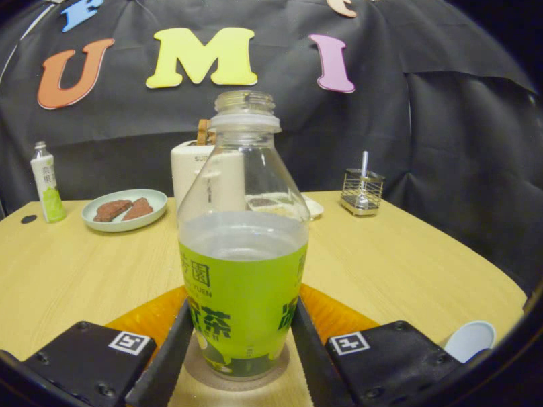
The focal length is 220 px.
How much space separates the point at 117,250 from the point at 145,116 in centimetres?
43.6

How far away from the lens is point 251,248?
8.3 centimetres

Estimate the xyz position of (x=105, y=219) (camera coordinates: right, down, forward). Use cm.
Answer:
(-33.3, 3.9, 34.2)

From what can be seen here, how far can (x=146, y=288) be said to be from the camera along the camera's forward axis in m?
0.219

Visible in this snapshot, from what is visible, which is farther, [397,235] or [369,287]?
[397,235]

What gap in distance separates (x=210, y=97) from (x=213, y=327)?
623 mm

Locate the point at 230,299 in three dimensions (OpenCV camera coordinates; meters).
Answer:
(-0.016, 0.048, 0.083)

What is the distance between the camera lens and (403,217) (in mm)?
522

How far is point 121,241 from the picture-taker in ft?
1.017

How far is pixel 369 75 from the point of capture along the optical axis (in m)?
0.648

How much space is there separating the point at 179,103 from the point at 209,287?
60.3cm

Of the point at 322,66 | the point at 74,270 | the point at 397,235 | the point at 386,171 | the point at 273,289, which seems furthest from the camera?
the point at 386,171

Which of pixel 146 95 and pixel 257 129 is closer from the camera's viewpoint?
pixel 257 129

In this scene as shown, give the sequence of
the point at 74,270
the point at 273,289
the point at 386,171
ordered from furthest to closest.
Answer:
the point at 386,171 > the point at 74,270 > the point at 273,289

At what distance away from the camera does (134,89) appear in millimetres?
443

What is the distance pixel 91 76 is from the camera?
363 millimetres

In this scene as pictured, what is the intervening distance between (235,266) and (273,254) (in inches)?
0.64

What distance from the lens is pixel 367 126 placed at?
72.0 cm

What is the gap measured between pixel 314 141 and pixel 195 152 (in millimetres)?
467

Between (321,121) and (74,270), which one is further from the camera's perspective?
(321,121)

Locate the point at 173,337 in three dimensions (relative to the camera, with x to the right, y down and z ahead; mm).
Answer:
(-41, 71, 72)

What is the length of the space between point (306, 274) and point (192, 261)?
0.235 m

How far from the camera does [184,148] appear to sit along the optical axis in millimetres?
316
